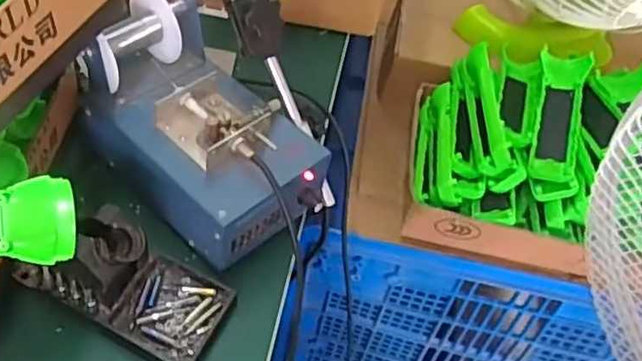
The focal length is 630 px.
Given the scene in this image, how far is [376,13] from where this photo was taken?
67.3cm

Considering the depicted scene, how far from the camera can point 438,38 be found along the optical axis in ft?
2.935

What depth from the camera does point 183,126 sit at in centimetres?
48.2

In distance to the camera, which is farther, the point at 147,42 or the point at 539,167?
the point at 539,167

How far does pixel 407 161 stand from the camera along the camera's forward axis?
804 mm

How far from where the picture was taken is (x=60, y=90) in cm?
49.0

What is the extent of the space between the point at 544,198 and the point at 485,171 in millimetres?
63

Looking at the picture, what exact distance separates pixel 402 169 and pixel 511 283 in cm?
17.6

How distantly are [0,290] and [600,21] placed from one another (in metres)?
0.701

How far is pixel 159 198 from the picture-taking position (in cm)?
49.3

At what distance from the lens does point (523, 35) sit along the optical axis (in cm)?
88.9

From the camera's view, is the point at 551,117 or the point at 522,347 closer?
the point at 551,117

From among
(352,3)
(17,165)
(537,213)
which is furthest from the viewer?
(537,213)

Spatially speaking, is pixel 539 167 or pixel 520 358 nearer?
pixel 539 167

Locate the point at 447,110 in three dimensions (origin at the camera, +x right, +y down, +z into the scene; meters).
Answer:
(0.141, -0.082, 0.780)

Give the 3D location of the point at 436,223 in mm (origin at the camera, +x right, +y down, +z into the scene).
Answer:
(121, 47, 728)

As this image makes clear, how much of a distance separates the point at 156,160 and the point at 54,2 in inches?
5.84

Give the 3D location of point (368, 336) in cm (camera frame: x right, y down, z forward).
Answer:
(6.1, 22.1, 92.2)

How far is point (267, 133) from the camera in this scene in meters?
0.480

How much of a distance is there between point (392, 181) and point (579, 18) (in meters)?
0.279

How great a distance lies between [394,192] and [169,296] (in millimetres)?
403

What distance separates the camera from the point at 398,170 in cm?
80.5

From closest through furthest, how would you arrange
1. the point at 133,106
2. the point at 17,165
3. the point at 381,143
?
the point at 17,165 < the point at 133,106 < the point at 381,143
